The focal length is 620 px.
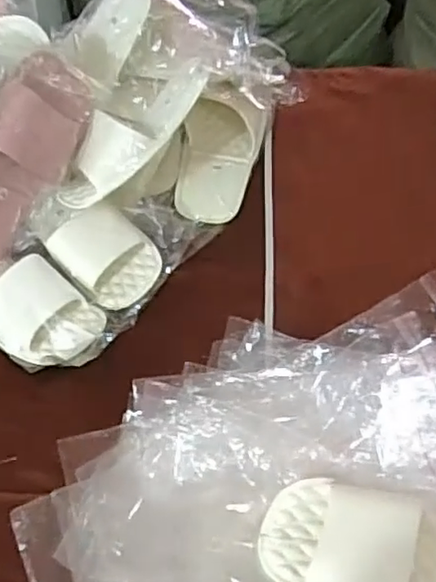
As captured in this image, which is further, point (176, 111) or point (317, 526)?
point (176, 111)

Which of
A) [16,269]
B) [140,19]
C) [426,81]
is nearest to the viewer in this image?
[16,269]

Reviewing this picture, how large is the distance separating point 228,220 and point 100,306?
0.20m

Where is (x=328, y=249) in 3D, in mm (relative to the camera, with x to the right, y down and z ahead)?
(130, -48, 731)

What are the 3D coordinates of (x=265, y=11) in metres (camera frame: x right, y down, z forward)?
(0.121, -0.709, 1.625)

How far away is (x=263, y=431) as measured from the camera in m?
0.56

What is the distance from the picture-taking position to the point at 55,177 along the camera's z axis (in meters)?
0.70

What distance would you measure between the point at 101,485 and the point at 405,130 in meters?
0.60

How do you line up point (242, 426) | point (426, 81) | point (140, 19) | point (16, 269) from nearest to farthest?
point (242, 426) < point (16, 269) < point (140, 19) < point (426, 81)

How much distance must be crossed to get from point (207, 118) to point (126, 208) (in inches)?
8.03

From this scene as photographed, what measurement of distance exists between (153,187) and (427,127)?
37.7 cm

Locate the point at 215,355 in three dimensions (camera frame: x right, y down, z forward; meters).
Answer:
(-0.002, 0.069, 0.654)

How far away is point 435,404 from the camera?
54.4 centimetres

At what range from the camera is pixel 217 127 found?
2.836ft

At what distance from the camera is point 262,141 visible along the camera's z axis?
86.0cm

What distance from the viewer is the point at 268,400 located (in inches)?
22.41

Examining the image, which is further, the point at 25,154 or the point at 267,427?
the point at 25,154

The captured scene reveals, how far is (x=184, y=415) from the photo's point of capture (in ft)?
1.80

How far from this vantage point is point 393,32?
199.9 cm

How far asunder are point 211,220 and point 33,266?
222 mm

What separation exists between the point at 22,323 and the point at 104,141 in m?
0.22

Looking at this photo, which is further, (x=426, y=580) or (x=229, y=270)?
(x=229, y=270)

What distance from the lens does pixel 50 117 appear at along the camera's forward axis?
682 mm
